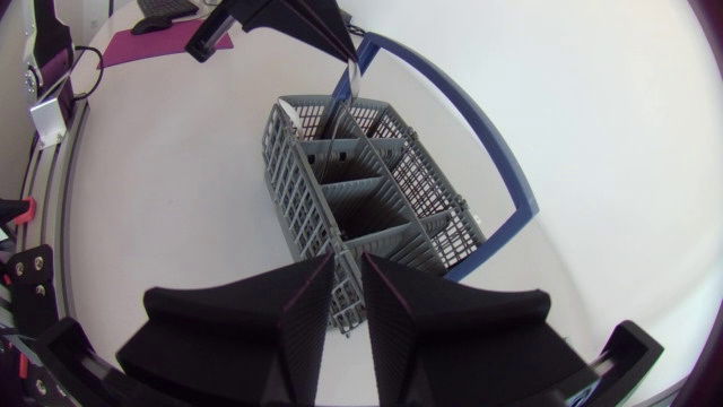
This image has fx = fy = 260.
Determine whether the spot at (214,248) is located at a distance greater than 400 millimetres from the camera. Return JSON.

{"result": false}

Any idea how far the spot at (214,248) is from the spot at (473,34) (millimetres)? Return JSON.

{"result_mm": 798}

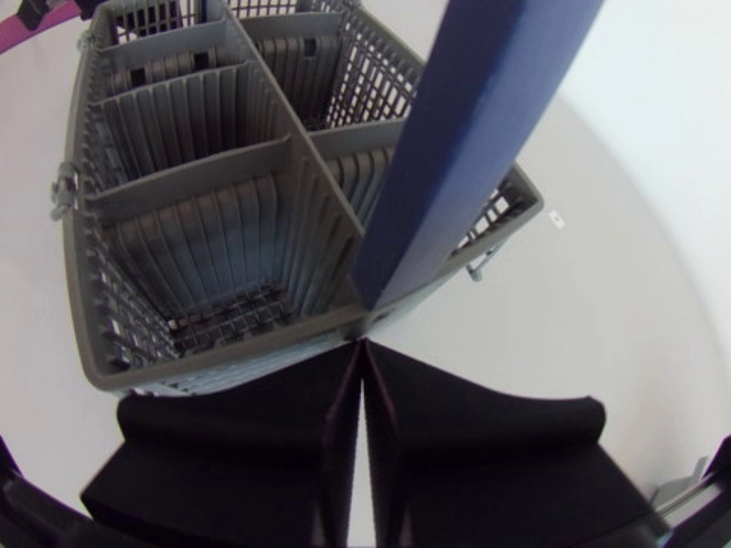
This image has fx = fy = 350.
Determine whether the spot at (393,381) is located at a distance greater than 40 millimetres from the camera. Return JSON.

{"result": true}

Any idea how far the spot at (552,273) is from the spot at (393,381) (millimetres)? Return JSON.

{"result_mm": 254}

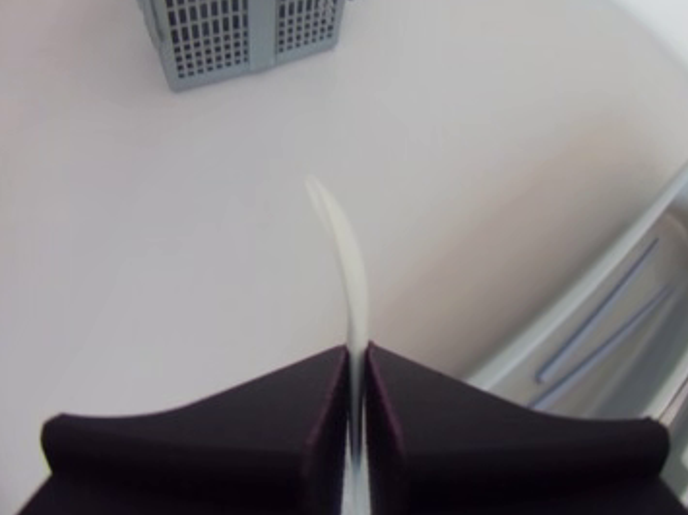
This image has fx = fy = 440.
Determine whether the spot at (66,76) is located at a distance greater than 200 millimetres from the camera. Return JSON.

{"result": true}

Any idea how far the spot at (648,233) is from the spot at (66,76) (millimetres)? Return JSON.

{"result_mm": 506}

